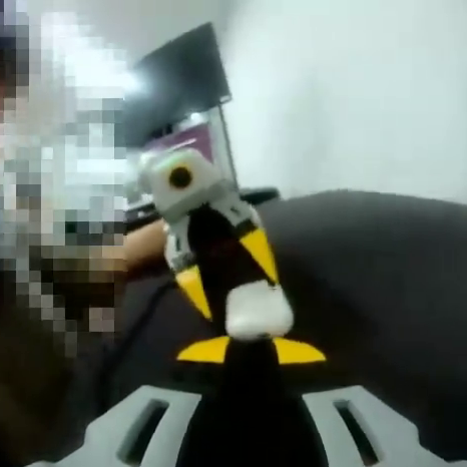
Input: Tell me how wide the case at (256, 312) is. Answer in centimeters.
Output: 4.2 cm
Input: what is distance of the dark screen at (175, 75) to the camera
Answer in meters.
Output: 0.575 m
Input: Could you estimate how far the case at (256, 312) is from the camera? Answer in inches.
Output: 5.1 in
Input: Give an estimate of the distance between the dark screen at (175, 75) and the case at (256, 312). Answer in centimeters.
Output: 85.5 cm
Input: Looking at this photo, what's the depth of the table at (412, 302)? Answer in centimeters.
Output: 12.1 cm
